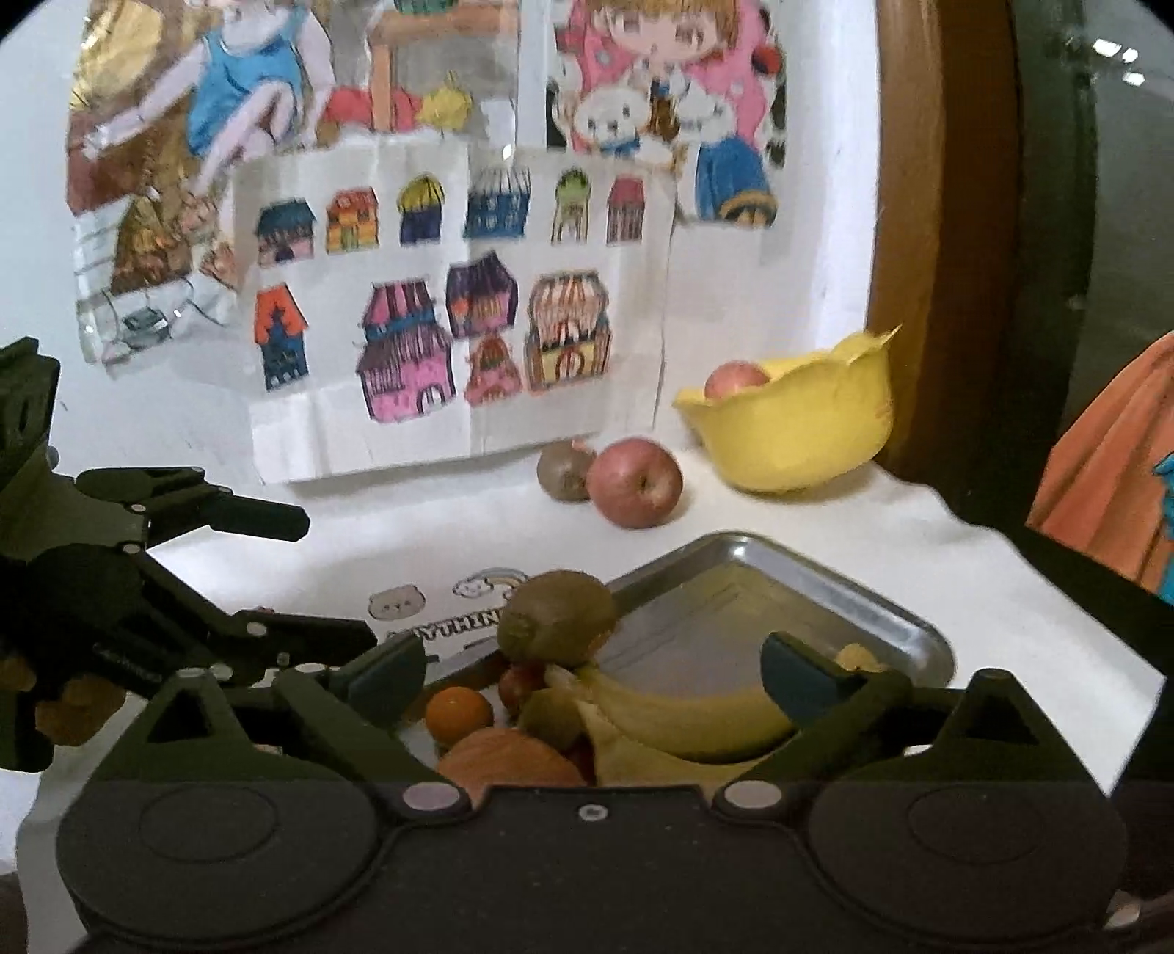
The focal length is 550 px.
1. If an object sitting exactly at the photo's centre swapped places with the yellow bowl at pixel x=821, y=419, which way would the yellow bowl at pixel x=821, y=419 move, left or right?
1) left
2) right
1
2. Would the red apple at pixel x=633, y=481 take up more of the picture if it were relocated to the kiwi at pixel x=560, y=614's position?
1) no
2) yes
2
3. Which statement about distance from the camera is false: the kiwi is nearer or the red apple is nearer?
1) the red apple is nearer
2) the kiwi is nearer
1
